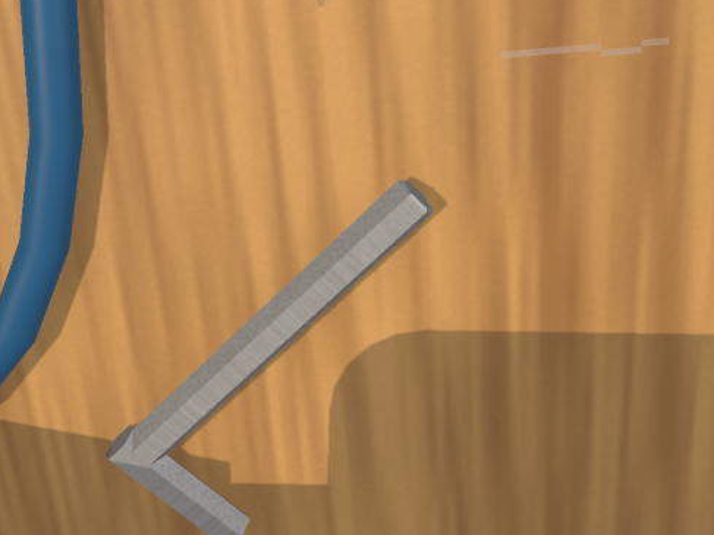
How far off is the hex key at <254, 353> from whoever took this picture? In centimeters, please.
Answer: That's 12cm.
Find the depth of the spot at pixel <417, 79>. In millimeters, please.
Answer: Roughly 111mm.
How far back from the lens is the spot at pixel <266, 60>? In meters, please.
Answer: Somewhere near 0.11m.
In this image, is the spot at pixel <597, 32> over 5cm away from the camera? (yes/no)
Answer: Yes.
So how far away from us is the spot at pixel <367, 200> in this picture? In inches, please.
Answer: It's about 5in away.
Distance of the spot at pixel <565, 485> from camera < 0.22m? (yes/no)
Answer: Yes.
